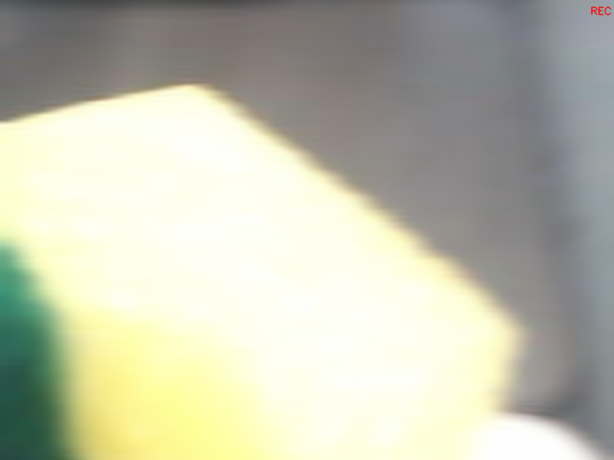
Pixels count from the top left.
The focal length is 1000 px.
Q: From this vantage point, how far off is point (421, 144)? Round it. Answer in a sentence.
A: Point (421, 144) sits 0.78 meters from the camera.
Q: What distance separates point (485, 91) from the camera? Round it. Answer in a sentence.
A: In this image, the depth of point (485, 91) is roughly 0.83 meters.
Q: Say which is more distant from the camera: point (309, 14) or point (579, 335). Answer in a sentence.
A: Of point (309, 14) and point (579, 335), the camera is farther from point (309, 14).
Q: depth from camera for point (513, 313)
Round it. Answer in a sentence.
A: From the lens, point (513, 313) is about 0.66 meters away.
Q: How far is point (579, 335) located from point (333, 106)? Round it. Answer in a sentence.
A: The segment joining point (579, 335) and point (333, 106) has a length of 0.28 meters.
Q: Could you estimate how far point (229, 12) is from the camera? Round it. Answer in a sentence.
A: Looking through the camera, point (229, 12) is about 0.92 meters away.
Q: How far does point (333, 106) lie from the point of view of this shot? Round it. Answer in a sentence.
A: The distance from the camera to point (333, 106) comes out to 0.82 meters.
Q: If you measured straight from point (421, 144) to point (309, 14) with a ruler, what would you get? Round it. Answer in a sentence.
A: Point (309, 14) lies at a distance from point (421, 144) of about 0.21 meters.
